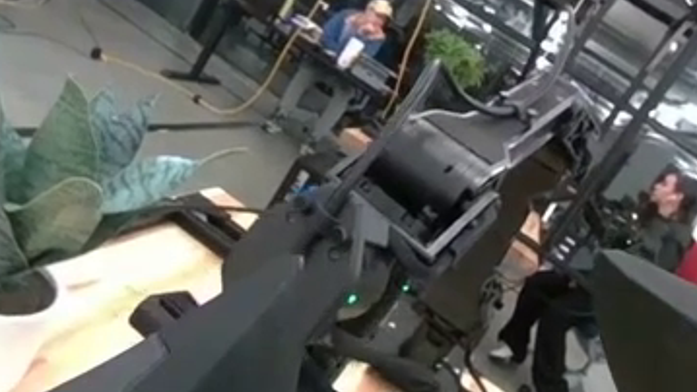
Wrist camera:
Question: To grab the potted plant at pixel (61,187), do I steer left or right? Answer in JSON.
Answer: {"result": "left"}

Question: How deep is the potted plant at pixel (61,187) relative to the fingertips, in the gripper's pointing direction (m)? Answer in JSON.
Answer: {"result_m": 0.230}

